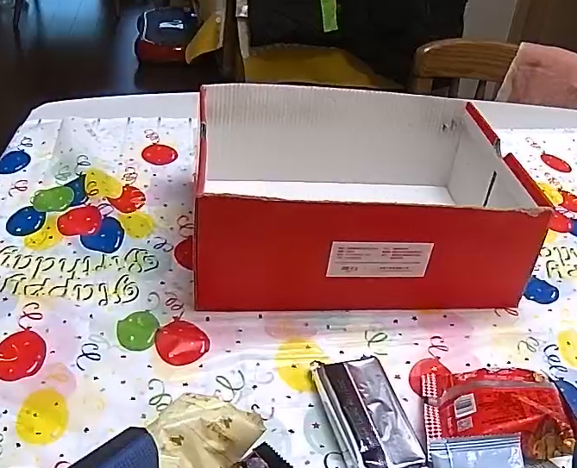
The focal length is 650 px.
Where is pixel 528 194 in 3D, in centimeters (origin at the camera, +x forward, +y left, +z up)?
(51.9, -20.1, 3.5)

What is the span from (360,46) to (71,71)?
135.2 cm

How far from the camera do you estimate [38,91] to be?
2587mm

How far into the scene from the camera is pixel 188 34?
9.517 ft

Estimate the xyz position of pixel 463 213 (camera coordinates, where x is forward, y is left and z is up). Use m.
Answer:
(0.473, -0.131, 0.016)

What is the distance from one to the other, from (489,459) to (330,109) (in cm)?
39.7

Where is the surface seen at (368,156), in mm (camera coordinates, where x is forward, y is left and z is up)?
(680, -84, 83)

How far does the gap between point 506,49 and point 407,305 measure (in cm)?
79.7

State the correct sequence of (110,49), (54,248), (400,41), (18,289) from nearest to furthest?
(18,289)
(54,248)
(400,41)
(110,49)

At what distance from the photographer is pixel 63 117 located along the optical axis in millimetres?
776

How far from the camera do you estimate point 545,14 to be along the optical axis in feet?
8.134

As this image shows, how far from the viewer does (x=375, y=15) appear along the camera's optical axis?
2177 millimetres

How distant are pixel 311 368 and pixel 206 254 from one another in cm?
11.4

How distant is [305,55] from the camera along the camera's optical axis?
229.4 centimetres

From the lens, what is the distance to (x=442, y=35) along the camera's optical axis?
229.6cm

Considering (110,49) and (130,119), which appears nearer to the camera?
(130,119)

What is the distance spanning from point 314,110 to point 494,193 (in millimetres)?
198

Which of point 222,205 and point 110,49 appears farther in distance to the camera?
point 110,49

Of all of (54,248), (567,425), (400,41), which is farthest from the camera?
(400,41)

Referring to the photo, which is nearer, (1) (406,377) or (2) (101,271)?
(1) (406,377)

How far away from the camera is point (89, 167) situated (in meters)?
0.659

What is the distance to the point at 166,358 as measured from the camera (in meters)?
0.467

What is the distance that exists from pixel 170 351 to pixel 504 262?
0.906 ft
